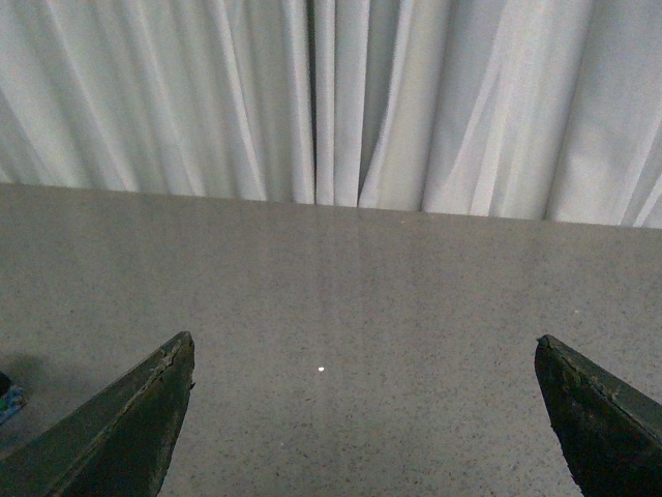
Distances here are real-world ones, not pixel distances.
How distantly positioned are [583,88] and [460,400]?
42.6 cm

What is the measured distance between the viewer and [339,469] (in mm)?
312

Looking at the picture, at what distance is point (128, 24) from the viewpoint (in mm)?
604

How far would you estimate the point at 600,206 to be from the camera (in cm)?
58.0

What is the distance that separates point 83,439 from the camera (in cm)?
6.4

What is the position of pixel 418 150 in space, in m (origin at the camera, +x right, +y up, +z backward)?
(0.131, 0.155, -0.621)

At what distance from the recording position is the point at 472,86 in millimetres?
515

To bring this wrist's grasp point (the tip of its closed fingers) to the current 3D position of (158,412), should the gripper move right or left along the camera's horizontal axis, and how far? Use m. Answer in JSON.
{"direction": "left", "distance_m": 0.042}

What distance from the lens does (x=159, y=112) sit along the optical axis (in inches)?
26.47

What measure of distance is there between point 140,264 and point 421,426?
0.42m

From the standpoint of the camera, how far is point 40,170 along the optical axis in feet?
2.57

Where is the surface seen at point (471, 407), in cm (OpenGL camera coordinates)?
(12.1, -13.3, -35.4)

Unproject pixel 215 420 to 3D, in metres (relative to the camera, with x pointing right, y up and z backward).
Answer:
(-0.099, -0.143, -0.351)

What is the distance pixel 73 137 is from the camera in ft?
2.48

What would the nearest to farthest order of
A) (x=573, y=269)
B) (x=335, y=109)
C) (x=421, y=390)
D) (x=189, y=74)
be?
(x=421, y=390)
(x=573, y=269)
(x=335, y=109)
(x=189, y=74)

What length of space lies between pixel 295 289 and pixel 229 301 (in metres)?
0.08

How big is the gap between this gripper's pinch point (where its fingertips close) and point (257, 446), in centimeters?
27.4

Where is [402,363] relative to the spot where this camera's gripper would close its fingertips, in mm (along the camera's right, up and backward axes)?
(61, -84, -298)

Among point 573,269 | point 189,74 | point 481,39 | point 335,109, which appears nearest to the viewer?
point 481,39

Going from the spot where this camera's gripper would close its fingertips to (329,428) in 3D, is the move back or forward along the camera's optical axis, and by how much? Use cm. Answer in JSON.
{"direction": "forward", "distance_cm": 24.2}

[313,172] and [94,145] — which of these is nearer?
[313,172]

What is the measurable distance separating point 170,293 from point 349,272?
0.22 metres

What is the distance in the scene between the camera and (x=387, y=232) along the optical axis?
614mm

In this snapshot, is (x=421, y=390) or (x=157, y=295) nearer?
(x=421, y=390)

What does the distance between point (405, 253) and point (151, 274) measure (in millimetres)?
341

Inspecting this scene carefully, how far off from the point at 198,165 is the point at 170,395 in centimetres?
70.4

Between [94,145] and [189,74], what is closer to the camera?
[189,74]
